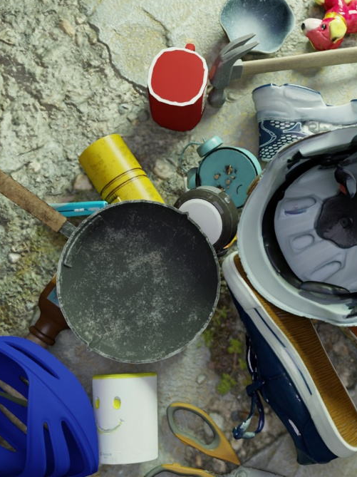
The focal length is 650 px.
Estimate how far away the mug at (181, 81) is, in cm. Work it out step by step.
Endpoints: (187, 42), (187, 131)
Physical size ≈ 12.5 cm
Apparent size = 131 - 42 = 89 px
Depth = focal length × physical size / apparent size = 650 × 12.5 / 89 = 91.3 cm
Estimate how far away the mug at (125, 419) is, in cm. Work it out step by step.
Endpoints: (125, 373), (125, 464)
Physical size ≈ 11.5 cm
Apparent size = 464 - 373 = 91 px
Depth = focal length × physical size / apparent size = 650 × 11.5 / 91 = 82.1 cm
